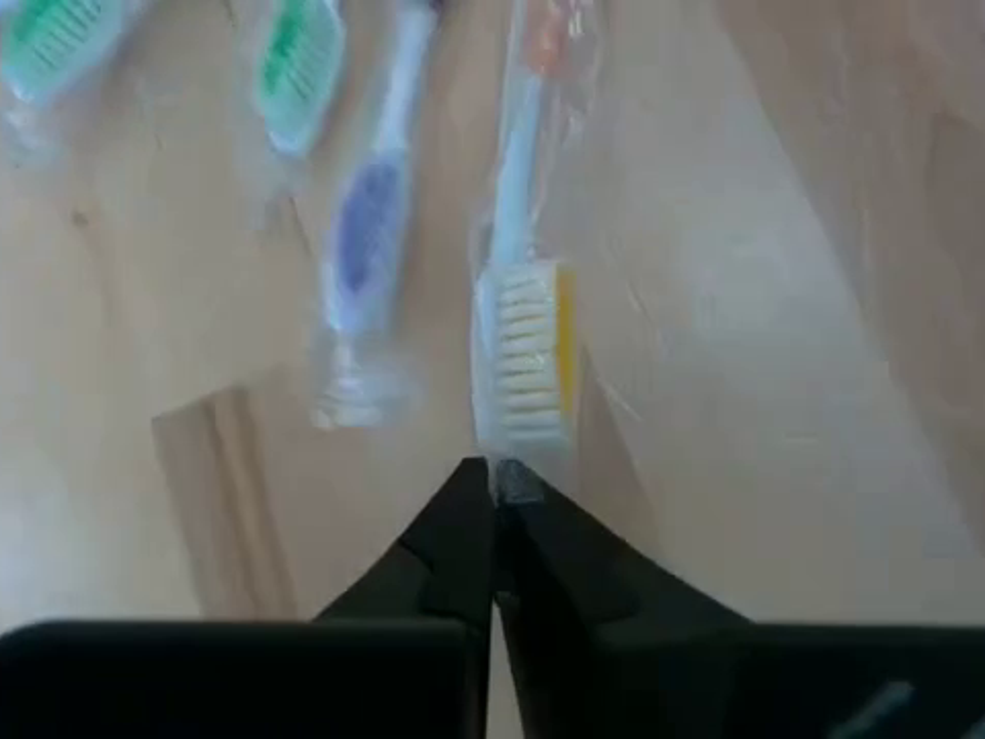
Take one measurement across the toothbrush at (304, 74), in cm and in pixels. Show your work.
Actual size ≈ 1.6 cm
Endpoints: (258, 60), (336, 85)
Size in pixels = √((336 − 258)² + (85 − 60)²) = 82 px
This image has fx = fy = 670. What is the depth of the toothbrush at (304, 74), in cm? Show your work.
Distance from the camera = focal length × actual size / size in pixels = 670 × 1.6 / 82 = 13.1 cm
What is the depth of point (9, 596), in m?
0.141
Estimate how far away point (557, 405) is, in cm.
11.6
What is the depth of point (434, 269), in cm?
12.7
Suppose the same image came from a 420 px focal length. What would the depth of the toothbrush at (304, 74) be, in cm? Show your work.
Distance from the camera = focal length × actual size / size in pixels = 420 × 1.6 / 82 = 8.2 cm
